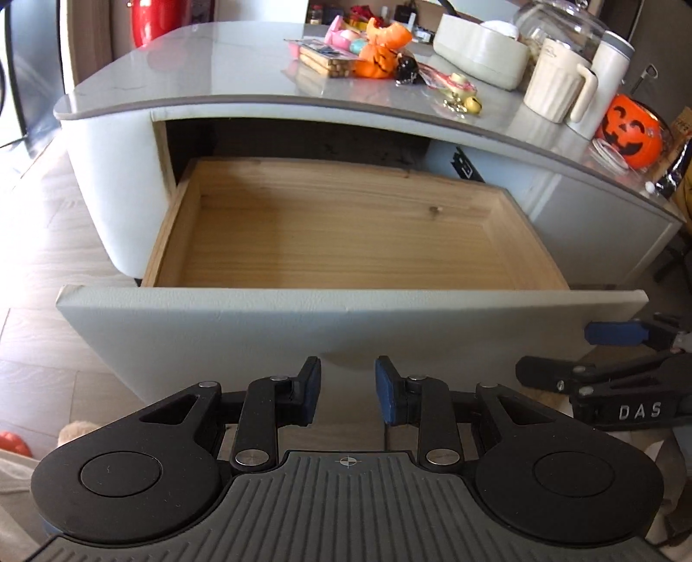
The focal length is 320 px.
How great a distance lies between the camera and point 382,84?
0.278 meters

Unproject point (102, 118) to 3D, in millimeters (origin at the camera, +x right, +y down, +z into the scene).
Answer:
(-213, -146, 191)

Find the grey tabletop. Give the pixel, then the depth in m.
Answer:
(216, 56), 0.287 m

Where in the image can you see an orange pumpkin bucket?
(632,134)

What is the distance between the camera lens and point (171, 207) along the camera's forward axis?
26.1cm

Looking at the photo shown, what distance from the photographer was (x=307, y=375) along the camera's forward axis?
0.107 meters

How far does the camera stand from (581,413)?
10.6cm

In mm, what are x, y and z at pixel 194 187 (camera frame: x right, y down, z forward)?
(-162, -104, 305)

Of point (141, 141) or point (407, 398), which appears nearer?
point (407, 398)

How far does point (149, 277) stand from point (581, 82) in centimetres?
60.4

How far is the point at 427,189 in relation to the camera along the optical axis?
378mm

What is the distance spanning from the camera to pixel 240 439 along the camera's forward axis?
0.065 metres

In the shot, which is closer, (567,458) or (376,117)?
(567,458)

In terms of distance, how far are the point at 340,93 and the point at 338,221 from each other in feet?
0.540

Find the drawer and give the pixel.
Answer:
[346,234]

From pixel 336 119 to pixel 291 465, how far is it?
25.5cm

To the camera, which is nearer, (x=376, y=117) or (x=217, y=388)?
(x=217, y=388)

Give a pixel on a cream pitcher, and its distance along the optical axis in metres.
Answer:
(558, 82), 0.336 metres

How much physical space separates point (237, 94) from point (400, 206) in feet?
0.805

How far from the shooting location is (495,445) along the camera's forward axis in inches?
2.37

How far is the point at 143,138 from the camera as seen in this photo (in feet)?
0.716
